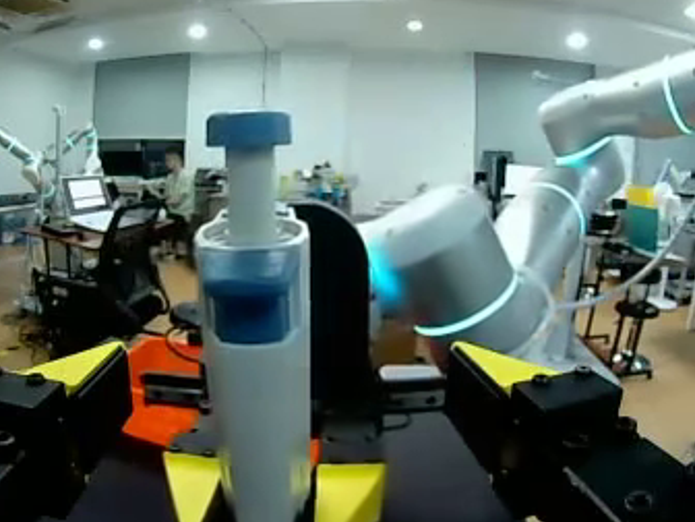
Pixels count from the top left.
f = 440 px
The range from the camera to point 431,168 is 5.116 meters.
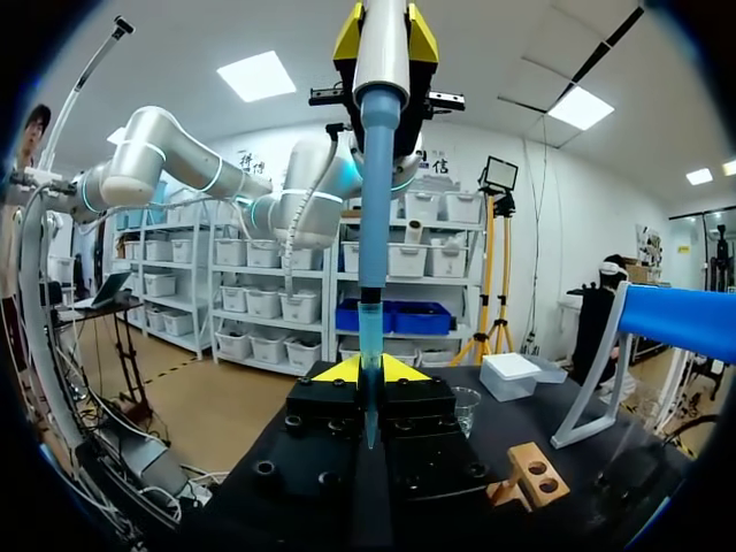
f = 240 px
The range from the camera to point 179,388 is 1.290 meters.
